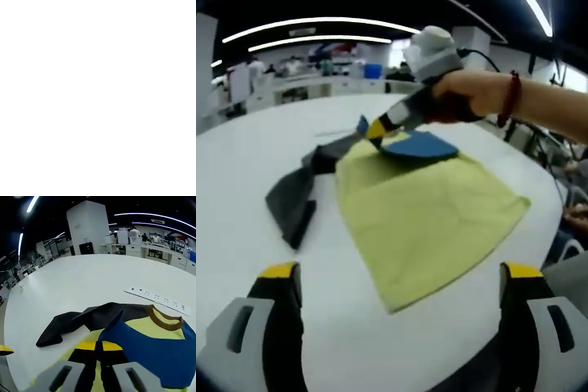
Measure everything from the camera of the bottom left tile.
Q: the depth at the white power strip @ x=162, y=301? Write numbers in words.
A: Ten inches.
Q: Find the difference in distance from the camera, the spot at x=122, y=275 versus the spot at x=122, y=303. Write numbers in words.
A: Six inches.
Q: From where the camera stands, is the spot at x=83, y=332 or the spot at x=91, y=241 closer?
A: The spot at x=83, y=332.
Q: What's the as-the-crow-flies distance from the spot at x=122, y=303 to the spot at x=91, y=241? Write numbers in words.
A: One hundred two inches.
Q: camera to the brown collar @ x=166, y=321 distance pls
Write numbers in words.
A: Seven inches.
